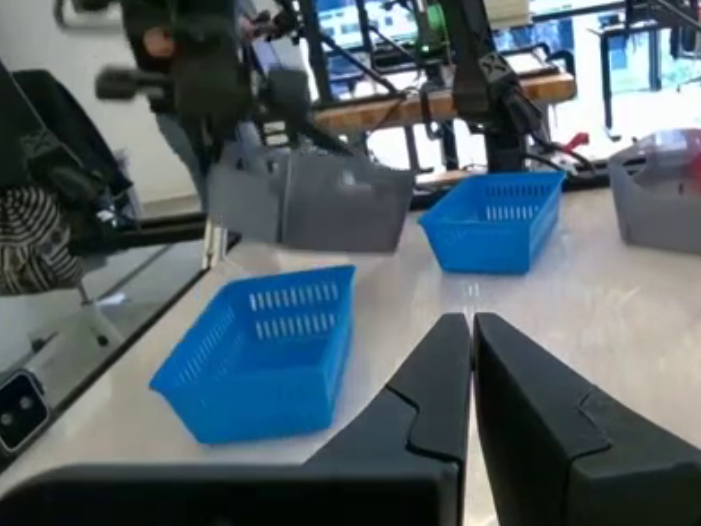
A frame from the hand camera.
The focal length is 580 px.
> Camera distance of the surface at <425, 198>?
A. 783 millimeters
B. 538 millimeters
A
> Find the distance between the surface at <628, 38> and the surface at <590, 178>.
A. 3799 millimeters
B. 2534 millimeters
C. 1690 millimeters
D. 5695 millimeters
B
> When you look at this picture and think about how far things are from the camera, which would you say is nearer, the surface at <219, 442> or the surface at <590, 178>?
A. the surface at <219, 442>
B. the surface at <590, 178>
A
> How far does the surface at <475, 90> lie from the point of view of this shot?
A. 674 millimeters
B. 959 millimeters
A
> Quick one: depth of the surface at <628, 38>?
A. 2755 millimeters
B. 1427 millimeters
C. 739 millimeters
A
